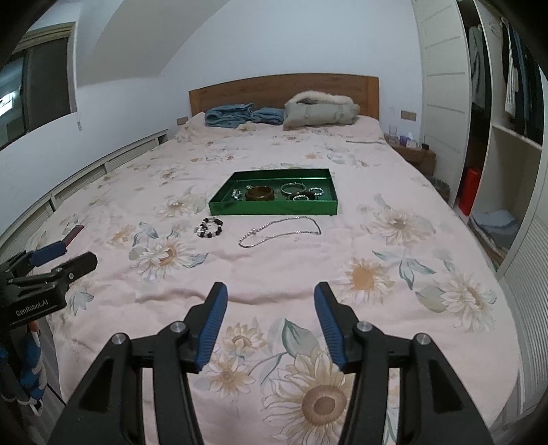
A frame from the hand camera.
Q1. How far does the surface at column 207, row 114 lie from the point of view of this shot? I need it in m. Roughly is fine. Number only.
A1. 1.52

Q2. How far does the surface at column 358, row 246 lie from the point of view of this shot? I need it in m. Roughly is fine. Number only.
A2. 0.35

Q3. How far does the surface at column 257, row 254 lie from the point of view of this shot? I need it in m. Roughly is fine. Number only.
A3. 0.36

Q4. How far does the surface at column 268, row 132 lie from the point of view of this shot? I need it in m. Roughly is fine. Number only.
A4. 1.37

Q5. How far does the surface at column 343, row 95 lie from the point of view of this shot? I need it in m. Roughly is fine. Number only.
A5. 1.47

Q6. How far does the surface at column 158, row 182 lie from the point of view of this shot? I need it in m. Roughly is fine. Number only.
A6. 0.75

